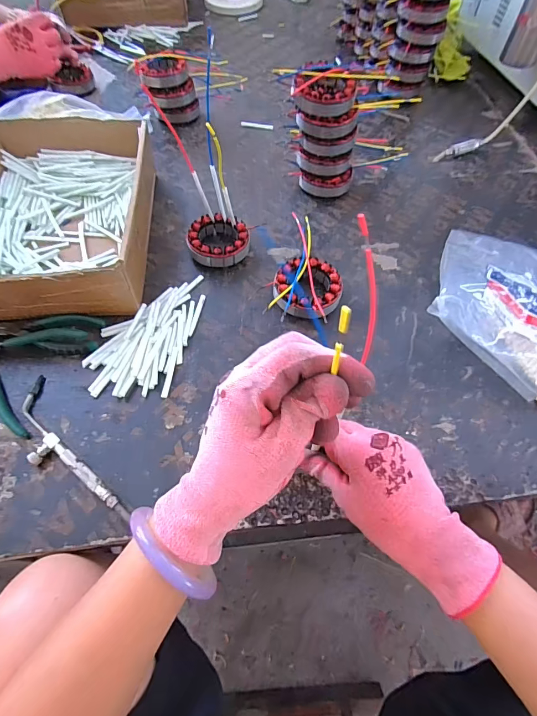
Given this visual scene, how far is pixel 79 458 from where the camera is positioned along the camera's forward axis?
38.0 centimetres

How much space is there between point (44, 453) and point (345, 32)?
1.078 metres

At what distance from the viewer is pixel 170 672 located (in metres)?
0.359

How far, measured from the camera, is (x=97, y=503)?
1.180 feet

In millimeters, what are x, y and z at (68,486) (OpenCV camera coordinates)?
(-197, 125, 370)

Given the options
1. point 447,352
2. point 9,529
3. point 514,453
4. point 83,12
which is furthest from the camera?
point 83,12

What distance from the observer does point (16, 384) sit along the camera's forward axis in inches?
16.64

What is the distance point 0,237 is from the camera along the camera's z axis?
0.495 m

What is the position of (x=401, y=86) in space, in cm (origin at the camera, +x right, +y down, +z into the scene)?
(27.1, -55.4, 75.2)

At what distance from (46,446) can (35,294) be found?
0.172 meters

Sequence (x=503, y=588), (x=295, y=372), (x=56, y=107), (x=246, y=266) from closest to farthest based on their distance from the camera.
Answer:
(x=295, y=372)
(x=503, y=588)
(x=246, y=266)
(x=56, y=107)

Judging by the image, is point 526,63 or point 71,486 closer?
point 71,486

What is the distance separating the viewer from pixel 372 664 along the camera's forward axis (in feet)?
2.492

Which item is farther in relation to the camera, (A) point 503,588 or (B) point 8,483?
(B) point 8,483

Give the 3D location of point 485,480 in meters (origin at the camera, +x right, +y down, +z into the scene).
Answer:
(0.218, 0.122, 0.387)

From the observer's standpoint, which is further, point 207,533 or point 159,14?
point 159,14

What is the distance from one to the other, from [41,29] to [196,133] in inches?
11.78

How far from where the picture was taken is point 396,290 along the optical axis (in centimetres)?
51.5

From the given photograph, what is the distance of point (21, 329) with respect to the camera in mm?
442

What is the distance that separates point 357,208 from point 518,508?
610 mm

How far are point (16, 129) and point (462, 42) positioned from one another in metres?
0.919

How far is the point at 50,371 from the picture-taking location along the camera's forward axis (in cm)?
43.3

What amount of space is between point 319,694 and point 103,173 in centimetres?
98.2
